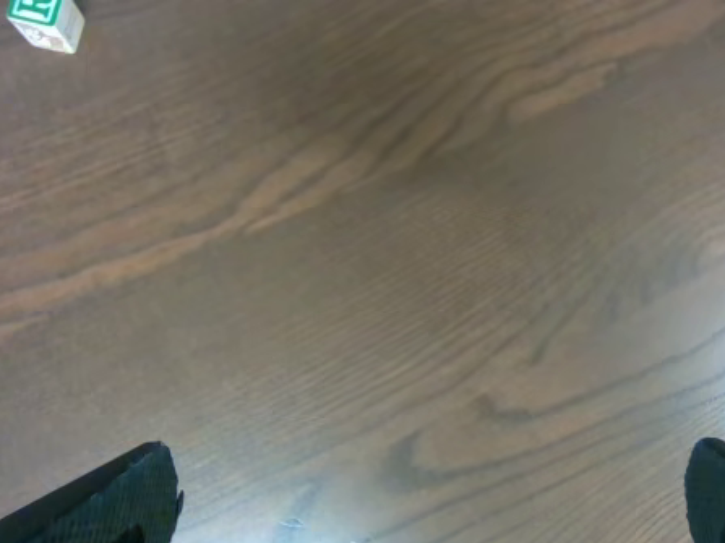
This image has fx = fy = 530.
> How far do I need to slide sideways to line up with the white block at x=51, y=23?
left 249 millimeters
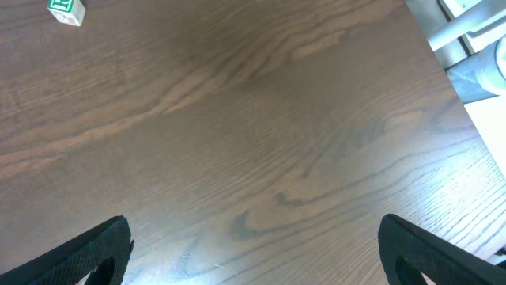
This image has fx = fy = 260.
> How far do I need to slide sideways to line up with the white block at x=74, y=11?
left 247 millimeters
